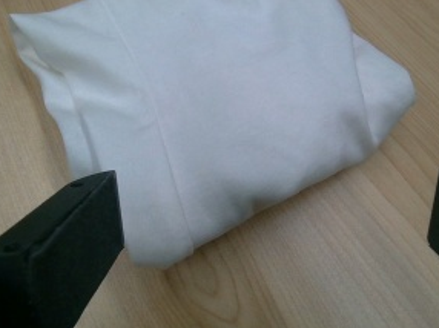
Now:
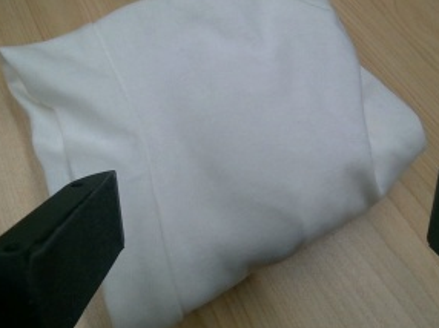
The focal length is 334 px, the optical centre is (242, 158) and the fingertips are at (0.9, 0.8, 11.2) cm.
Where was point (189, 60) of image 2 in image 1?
[190, 22]
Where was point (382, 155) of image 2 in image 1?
[375, 105]
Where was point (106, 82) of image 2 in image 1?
[113, 44]
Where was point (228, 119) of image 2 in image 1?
[229, 73]
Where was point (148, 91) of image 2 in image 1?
[152, 51]
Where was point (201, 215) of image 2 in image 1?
[207, 155]
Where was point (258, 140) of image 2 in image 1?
[258, 89]
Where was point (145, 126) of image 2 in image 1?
[151, 82]
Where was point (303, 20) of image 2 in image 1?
out of view
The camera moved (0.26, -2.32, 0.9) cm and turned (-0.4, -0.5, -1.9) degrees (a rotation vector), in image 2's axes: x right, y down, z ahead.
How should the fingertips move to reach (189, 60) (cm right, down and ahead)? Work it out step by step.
Same point in image 1: (190, 22)
Lens distortion: small
Without the rotation = (190, 22) rotated by (0.4, 0.5, 1.9) degrees = (197, 18)
Shift in y = 18 − 60 = -42 px
Pixels from centre = 18 − 158 = -140 px
Depth = (focal length × move down − pixels from centre × move ahead) / shift = (334 × (-2.32) − (-140) × 0.9) / (-42) = (-774.88 − (-126)) / (-42) = -648.88 / (-42) = 15.4 cm
Right of the camera = (x − centre x) × depth / focal length = (189 − 242) × 15.4 / 334 = -2.4 cm
Down from the camera = (y − centre y) × depth / focal length = (60 − 158) × 15.4 / 334 = -4.5 cm
From the fingertips = (right, down, depth) − fingertips = (-2.4, -4.5, 15.4) − (0.9, 0.8, 11.2) = (-3.3, -5.3, 4.2) cm
Would the fingertips close on that exact spot? no
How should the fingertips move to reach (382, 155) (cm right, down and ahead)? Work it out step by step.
Same point in image 1: (375, 105)
Lens distortion: small
Without the rotation = (375, 105) rotated by (0.4, 0.5, 1.9) degrees = (380, 107)
Shift in y = 107 − 155 = -48 px
Pixels from centre = 107 − 158 = -51 px
Depth = (focal length × move down − pixels from centre × move ahead) / shift = (334 × (-2.32) − (-51) × 0.9) / (-48) = (-774.88 − (-45.9)) / (-48) = -728.98 / (-48) = 15.2 cm
Right of the camera = (x − centre x) × depth / focal length = (382 − 242) × 15.2 / 334 = 6.4 cm
Down from the camera = (y − centre y) × depth / focal length = (155 − 158) × 15.2 / 334 = -0.1 cm
From the fingertips = (right, down, depth) − fingertips = (6.4, -0.1, 15.2) − (0.9, 0.8, 11.2) = (5.5, -0.9, 4.0) cm
Would the fingertips close on that exact spot? no
